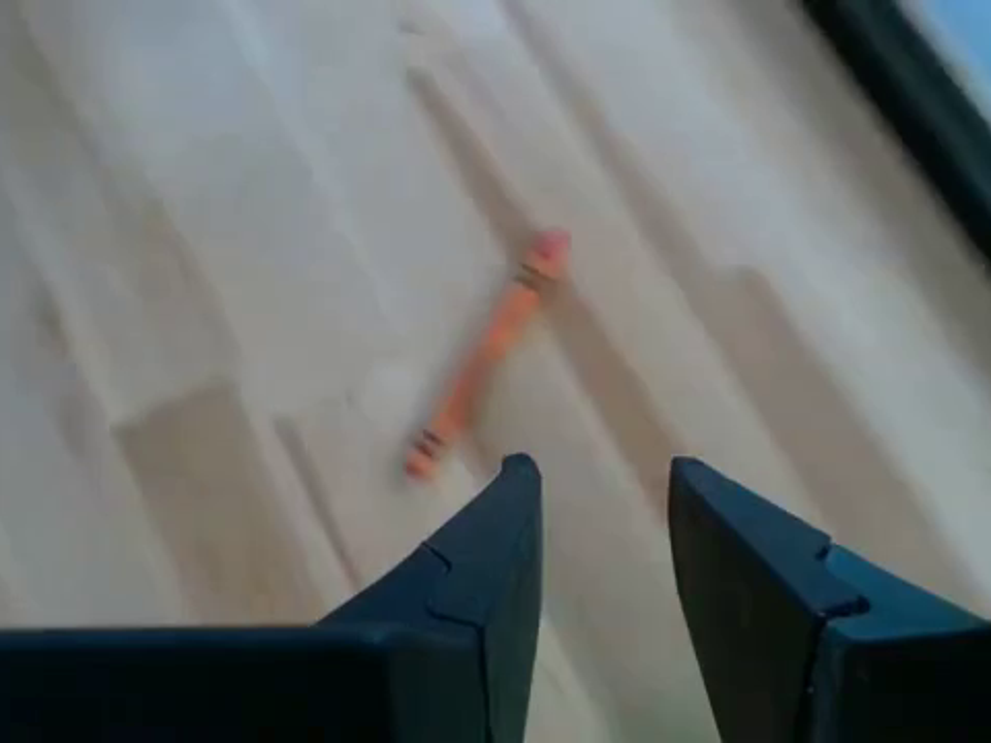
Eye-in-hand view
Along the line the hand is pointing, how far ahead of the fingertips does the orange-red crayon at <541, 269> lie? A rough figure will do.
approx. 12 centimetres

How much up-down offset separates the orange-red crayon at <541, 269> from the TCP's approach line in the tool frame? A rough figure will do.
1 centimetre up

